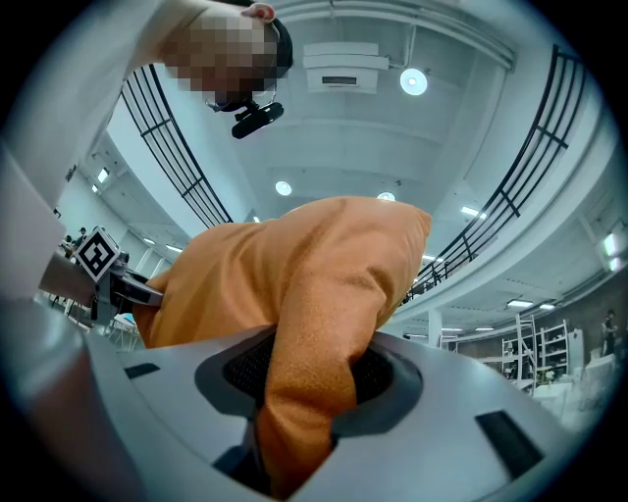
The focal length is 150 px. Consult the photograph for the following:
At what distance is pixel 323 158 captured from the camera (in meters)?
4.201

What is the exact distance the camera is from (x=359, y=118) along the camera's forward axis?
2946 mm

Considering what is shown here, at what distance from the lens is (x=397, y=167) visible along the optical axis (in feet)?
12.365

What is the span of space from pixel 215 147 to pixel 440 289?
22.156 ft

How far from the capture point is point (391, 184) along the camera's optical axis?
14.195 feet

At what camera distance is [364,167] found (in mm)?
4109

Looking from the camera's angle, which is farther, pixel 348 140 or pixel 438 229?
pixel 438 229

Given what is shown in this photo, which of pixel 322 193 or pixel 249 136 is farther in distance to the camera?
pixel 322 193

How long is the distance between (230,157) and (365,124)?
4.082 metres

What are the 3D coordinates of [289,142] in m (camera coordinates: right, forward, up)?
(-0.659, 3.922, 3.414)

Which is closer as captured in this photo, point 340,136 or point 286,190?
point 340,136

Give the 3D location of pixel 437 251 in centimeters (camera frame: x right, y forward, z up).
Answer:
(579.0, 562.5, 8.1)

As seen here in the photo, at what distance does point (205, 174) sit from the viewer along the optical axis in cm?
317.2

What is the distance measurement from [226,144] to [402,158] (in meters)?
5.273

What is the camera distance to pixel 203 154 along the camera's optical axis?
2923mm

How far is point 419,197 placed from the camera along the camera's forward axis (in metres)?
4.272

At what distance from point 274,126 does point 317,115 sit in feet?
4.384
